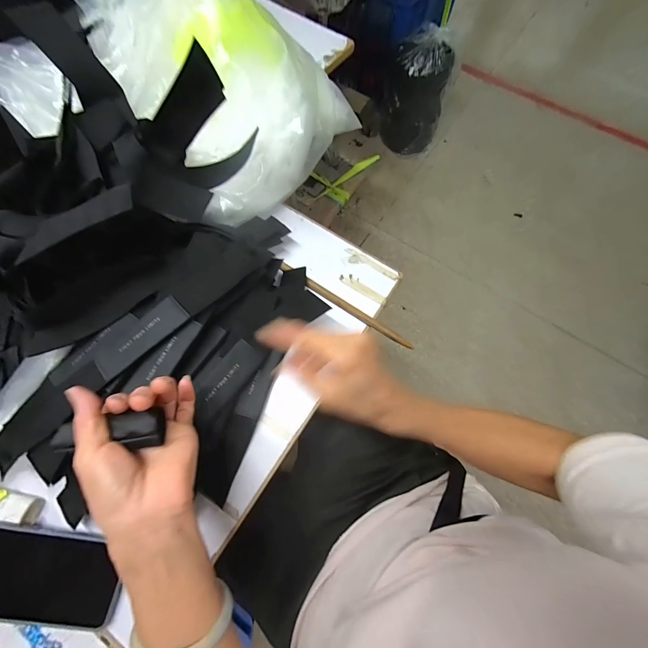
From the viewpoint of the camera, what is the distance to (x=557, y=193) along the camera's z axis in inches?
57.59

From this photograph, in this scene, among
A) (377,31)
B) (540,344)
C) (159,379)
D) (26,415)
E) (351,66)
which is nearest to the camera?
(159,379)

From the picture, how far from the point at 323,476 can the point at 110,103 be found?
1.794ft

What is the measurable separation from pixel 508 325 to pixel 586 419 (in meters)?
0.397

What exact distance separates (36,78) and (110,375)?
36.6 centimetres

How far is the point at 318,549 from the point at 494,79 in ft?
7.231

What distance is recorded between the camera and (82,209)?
31.6 centimetres

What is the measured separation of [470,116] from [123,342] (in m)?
1.855

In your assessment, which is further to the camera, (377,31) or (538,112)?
(538,112)

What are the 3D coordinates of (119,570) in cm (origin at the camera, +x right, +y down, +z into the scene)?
(-13.9, 16.7, 20.3)

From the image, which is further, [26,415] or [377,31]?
[377,31]

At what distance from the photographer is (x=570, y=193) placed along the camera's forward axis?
1.433 meters

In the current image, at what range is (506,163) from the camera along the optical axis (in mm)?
1572

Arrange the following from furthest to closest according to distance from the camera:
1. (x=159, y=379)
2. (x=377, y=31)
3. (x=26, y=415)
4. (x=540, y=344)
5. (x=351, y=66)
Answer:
(x=351, y=66), (x=377, y=31), (x=540, y=344), (x=26, y=415), (x=159, y=379)

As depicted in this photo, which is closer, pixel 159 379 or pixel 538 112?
pixel 159 379

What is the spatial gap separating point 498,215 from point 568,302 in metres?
0.531

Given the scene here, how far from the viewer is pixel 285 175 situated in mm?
444

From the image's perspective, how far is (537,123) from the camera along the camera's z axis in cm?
151.6

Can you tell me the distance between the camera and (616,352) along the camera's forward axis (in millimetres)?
1316

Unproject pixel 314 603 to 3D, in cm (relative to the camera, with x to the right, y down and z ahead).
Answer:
(-1.0, 31.4, 33.6)

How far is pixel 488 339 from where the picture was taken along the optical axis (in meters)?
1.187

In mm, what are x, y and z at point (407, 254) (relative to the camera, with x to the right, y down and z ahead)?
(353, -295, 1263)

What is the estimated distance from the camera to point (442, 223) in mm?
1446
